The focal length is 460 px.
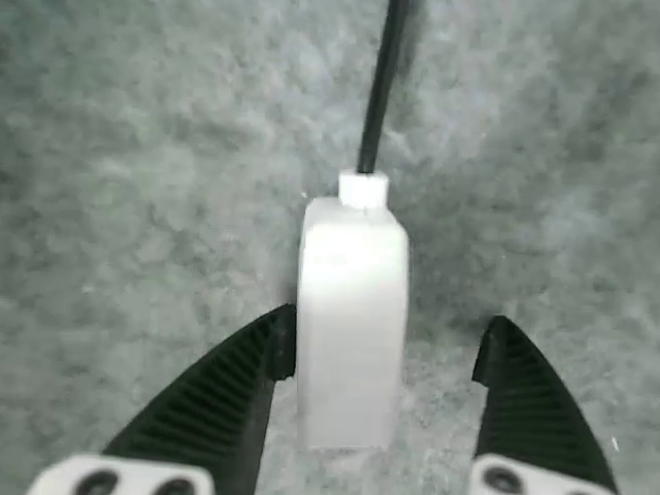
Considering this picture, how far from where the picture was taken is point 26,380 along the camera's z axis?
13.7 centimetres

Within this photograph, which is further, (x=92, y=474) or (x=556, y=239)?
(x=556, y=239)

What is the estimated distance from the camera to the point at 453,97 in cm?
10.5

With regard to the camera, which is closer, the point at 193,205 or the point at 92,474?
the point at 92,474

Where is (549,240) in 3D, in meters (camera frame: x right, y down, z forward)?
(0.052, -0.002, 0.117)

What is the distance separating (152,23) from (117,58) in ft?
0.037

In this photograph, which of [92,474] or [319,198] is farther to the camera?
[319,198]

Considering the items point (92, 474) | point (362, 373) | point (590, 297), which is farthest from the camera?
point (590, 297)

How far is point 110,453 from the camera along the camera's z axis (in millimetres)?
78

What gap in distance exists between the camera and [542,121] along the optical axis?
107 mm

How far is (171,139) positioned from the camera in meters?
0.110

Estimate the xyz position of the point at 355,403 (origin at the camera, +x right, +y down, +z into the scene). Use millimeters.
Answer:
(3, 34, 102)

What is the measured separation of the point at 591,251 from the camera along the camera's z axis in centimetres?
11.7

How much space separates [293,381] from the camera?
0.442 ft

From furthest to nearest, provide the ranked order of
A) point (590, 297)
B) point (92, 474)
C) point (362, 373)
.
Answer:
point (590, 297), point (362, 373), point (92, 474)

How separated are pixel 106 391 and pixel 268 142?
8.9cm

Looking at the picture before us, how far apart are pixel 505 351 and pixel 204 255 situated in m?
0.078

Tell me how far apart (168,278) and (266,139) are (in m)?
0.046

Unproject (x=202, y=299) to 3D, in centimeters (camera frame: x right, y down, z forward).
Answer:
(-3.7, 1.4, 12.5)

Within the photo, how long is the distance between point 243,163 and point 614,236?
3.65 inches

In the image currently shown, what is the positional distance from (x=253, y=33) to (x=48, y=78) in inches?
1.90

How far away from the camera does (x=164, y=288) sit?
0.409ft

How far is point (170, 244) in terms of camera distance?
0.120 meters
